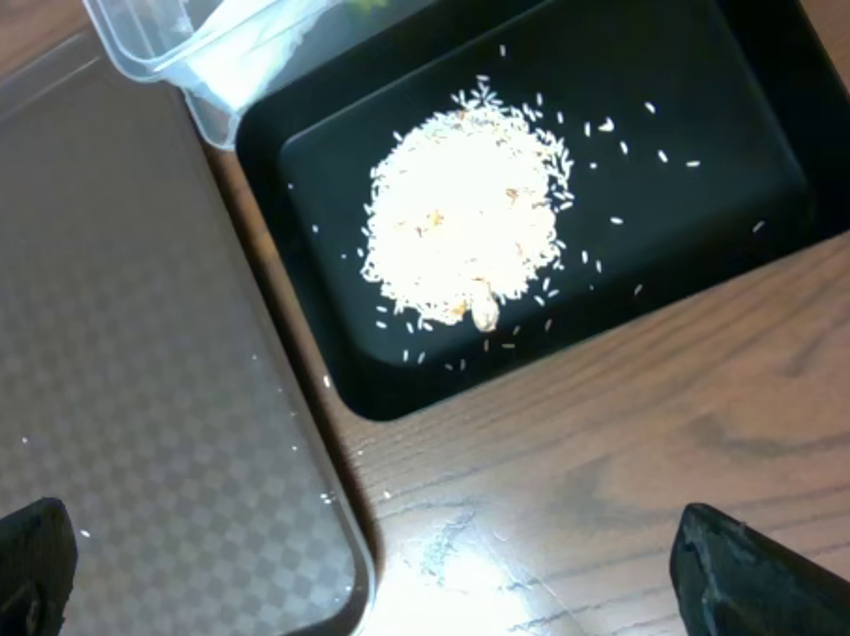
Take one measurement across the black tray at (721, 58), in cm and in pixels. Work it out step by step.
True size ≈ 27.7 cm
Edges: (287, 265), (819, 43)
Apparent size = sqrt((819 - 287)^2 + (265 - 43)^2) = 576 px
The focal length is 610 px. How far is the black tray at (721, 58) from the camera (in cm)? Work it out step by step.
Distance = focal length * true size / apparent size = 610 * 27.7 / 576 = 29.3 cm
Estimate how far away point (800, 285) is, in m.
0.304
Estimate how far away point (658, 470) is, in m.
0.319
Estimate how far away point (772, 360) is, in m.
0.307
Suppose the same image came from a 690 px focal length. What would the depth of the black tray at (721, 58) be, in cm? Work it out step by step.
Distance = focal length * true size / apparent size = 690 * 27.7 / 576 = 33.2 cm
